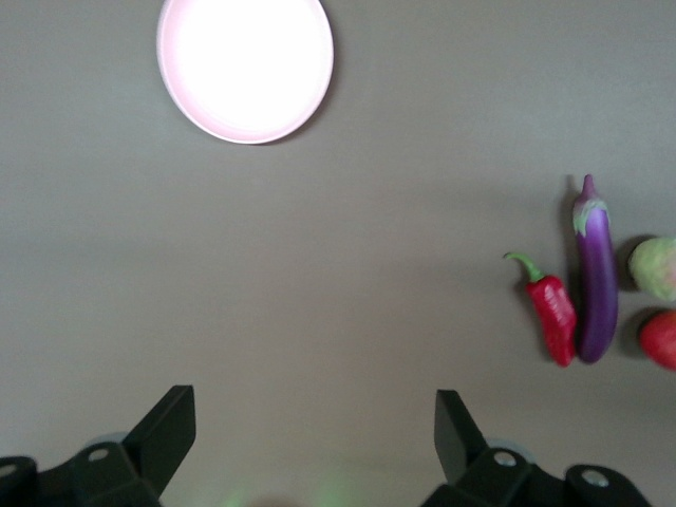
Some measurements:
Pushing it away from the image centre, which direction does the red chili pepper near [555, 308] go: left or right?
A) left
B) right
B) right
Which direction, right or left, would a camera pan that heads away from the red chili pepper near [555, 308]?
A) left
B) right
A) left
